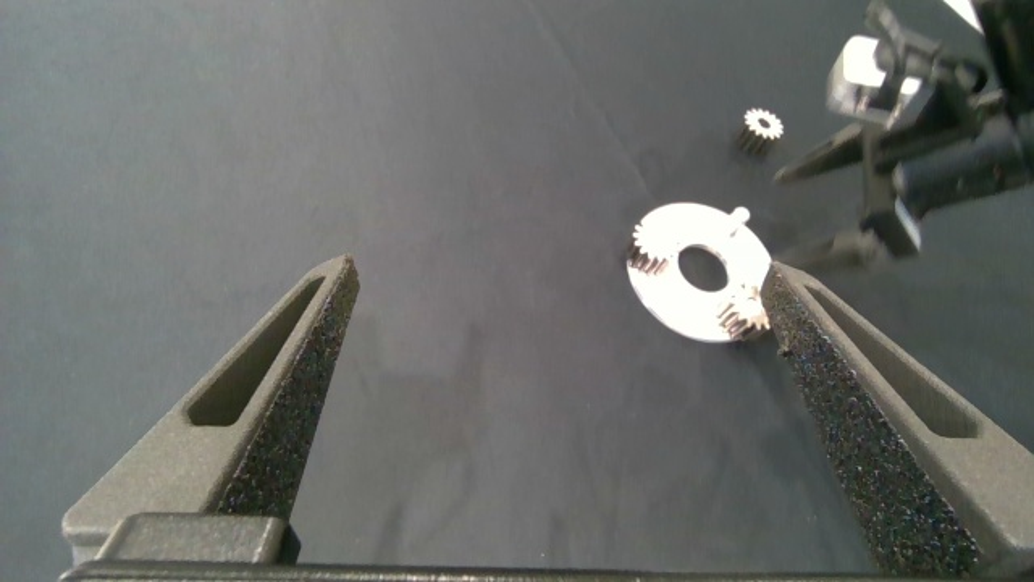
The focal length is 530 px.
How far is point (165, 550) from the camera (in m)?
0.06
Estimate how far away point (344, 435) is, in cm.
36.2
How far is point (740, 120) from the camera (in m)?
0.58
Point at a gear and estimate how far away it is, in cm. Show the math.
Pixel: (763, 126)
Opposite edges: (754, 153), (767, 111)
Span in the image = √((767 − 754)² + (153 − 111)²) = 44 px
Physical span ≈ 4.8 cm
Depth = focal length × physical span ÷ span in the image = 530 × 4.8 ÷ 44 = 57.8 cm
